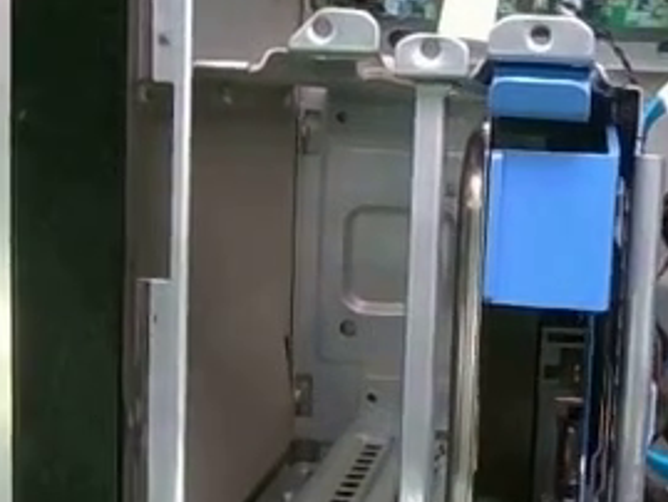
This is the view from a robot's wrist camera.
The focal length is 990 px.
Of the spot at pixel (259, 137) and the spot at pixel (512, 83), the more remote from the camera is the spot at pixel (259, 137).
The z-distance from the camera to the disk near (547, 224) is 6.4in.
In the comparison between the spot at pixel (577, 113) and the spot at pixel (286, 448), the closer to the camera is the spot at pixel (577, 113).
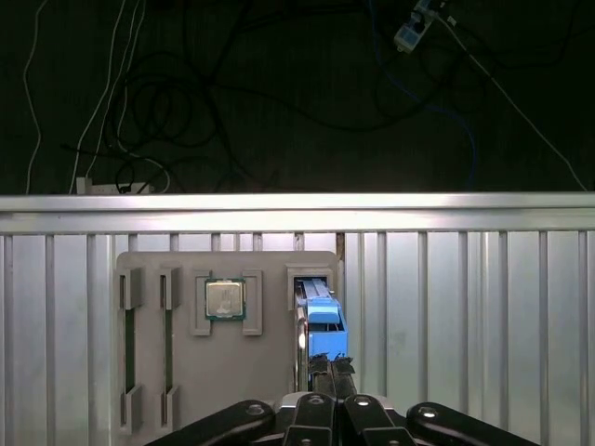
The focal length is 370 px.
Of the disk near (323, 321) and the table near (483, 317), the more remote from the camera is the table.
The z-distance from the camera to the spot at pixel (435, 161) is 47.0in.
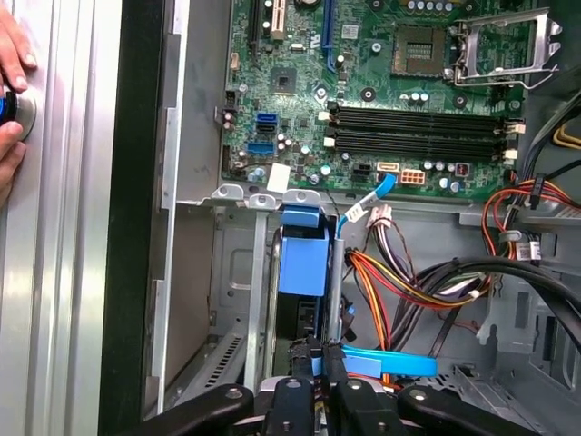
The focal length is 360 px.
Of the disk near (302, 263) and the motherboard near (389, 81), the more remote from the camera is the motherboard.
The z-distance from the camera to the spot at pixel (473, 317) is 12.3in.
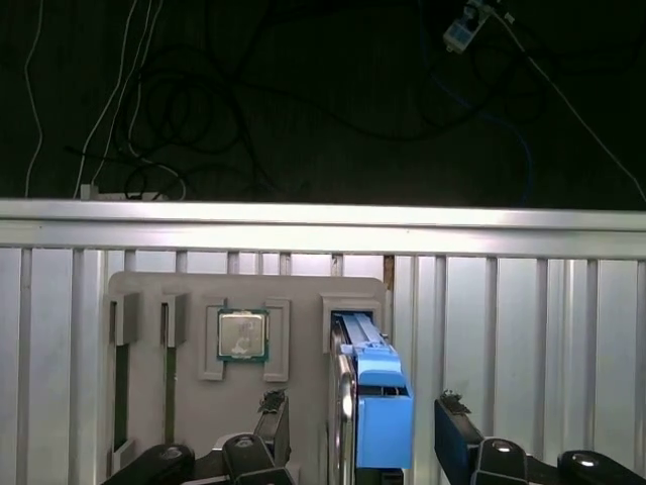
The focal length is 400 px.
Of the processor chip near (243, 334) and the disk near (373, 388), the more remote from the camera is the processor chip.
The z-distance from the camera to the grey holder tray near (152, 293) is 11.5in.
